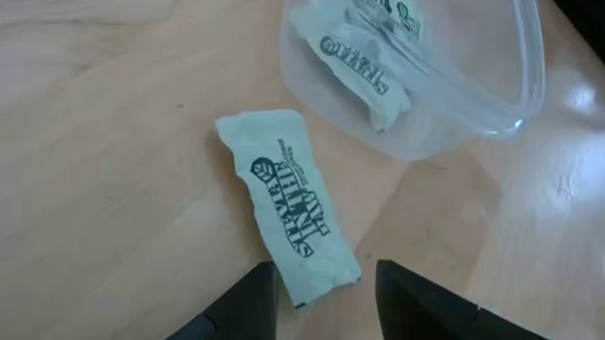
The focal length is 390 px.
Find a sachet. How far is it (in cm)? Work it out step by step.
Position in the image: (289, 207)
Edges: (254, 112), (330, 291)
Apparent size = √((330 - 254)² + (291 - 112)²) = 194 px
True size ≈ 5.7 cm
Distance = focal length × true size / apparent size = 390 × 5.7 / 194 = 11.5 cm
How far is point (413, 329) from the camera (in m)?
0.081
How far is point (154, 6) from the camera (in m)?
0.119
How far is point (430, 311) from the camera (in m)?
0.074
